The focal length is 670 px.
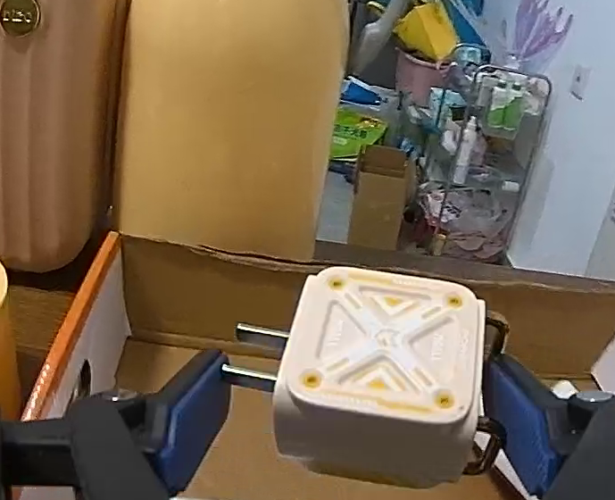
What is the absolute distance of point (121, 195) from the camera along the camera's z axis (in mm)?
400

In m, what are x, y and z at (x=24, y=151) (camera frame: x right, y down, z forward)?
(-0.167, -0.055, 0.364)

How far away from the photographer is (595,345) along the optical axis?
0.402 m

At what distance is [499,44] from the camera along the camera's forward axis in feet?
7.898

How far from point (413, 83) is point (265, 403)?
2.360 meters

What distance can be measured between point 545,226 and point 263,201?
5.233 ft

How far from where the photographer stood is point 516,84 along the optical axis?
1813mm

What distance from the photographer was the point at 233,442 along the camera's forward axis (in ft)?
1.076

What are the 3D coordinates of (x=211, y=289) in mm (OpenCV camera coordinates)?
(-54, 22, 371)

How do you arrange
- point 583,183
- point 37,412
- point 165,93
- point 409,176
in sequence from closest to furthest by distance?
point 37,412
point 165,93
point 583,183
point 409,176

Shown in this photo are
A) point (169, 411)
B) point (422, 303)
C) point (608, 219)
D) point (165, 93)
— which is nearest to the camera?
point (169, 411)

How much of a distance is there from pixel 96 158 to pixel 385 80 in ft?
8.679

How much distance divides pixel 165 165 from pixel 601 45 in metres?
1.555

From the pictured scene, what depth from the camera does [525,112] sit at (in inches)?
73.53

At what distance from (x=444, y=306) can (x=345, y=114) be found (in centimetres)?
260.7

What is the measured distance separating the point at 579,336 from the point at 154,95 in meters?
0.297

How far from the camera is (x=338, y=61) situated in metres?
0.388

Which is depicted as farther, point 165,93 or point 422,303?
point 165,93

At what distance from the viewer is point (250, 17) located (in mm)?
343

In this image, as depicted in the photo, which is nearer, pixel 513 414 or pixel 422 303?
pixel 513 414

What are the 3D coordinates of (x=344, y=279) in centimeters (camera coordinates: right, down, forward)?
(0.8, 0.7, 15.0)

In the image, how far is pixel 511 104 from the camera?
5.932 ft

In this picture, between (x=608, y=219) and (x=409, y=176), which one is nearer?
(x=608, y=219)
